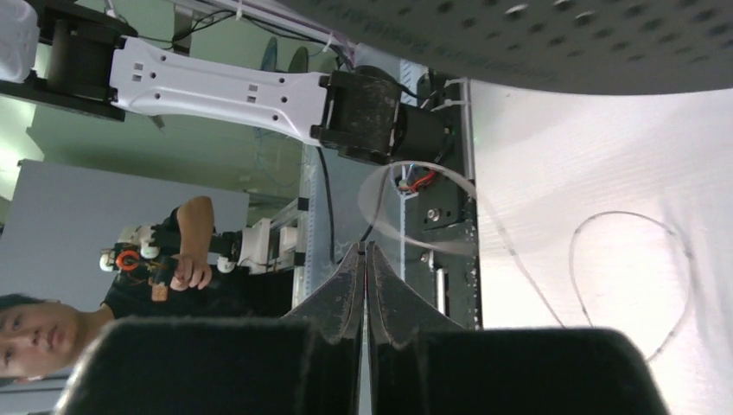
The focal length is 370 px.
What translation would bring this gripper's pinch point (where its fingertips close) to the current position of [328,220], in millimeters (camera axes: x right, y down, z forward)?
(-76, 8, 563)

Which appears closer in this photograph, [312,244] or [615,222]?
[615,222]

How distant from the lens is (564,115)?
297mm

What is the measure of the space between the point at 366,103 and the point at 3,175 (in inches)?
90.45

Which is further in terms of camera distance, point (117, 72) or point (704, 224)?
point (117, 72)

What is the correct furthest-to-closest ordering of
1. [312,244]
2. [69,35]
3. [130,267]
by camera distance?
[130,267]
[312,244]
[69,35]

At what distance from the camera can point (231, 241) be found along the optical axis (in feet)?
3.356

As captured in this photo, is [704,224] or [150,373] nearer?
[150,373]

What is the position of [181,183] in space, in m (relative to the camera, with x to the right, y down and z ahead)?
(-1.040, -0.133, 2.047)

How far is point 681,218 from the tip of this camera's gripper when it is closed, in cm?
20.0

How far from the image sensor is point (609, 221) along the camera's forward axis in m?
0.255

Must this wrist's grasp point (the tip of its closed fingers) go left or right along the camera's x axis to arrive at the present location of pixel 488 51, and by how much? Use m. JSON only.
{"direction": "right", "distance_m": 0.020}

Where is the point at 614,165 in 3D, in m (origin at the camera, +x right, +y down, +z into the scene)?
(0.171, -0.029, 0.258)

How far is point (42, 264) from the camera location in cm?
164.1

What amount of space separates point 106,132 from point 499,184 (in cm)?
206.0

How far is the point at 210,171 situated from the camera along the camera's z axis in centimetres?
215.7

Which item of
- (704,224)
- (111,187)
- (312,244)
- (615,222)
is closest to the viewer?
(704,224)

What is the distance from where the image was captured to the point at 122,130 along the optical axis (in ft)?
5.965

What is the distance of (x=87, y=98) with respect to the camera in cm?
33.4

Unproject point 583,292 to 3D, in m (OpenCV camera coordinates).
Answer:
(0.153, 0.061, 0.265)

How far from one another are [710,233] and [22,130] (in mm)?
2435

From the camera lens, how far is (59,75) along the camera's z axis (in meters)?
0.322

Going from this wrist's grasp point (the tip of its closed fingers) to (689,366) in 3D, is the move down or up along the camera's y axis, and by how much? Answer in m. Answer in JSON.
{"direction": "down", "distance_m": 0.072}

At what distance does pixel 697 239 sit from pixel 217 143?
2.068 meters

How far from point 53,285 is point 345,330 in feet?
6.933

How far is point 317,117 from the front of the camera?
344 millimetres

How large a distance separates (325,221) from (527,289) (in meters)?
0.478
